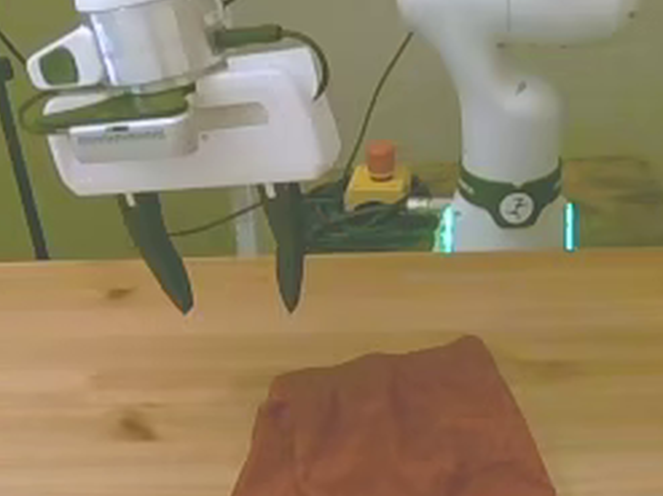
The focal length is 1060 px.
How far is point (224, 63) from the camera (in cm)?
65.3
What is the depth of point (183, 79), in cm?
65.2
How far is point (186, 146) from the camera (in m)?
0.679
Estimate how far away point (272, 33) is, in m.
0.631
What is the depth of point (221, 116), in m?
0.661
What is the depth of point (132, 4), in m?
0.613
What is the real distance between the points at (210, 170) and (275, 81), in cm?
8.1
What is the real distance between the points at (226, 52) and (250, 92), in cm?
3.2
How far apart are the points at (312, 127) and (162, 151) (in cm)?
10.8
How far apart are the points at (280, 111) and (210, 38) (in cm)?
6.2
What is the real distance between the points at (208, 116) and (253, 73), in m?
0.048
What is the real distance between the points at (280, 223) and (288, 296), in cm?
5.6
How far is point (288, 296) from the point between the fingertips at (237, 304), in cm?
5.0
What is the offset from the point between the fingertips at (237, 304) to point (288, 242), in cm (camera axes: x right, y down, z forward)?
3.9, -4.0, -4.7
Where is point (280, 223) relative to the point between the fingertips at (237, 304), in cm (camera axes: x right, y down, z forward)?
3.5, -5.1, -6.4
